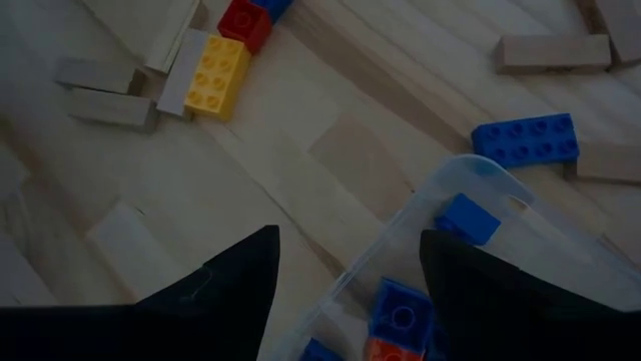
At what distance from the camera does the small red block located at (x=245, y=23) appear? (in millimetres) about 264 mm
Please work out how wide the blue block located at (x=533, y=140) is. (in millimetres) about 32 mm
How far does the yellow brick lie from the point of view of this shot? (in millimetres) about 261 mm
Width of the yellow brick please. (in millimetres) about 36 mm
